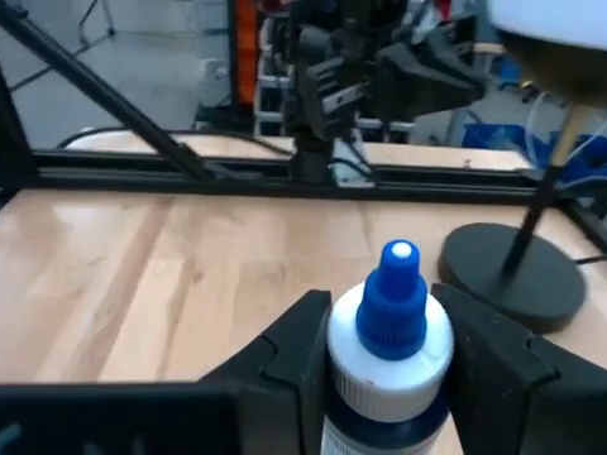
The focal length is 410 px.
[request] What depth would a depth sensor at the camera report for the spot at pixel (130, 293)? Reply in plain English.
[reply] 0.401 metres from the camera.
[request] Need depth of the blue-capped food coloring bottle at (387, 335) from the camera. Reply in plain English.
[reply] It's roughly 0.077 metres from the lens.
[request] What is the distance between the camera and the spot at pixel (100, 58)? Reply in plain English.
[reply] Estimated at 3.686 metres.
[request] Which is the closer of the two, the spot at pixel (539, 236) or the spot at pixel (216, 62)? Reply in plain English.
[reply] The spot at pixel (539, 236) is closest.
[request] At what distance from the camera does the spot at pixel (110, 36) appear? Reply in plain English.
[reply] I'd estimate 4.320 metres.
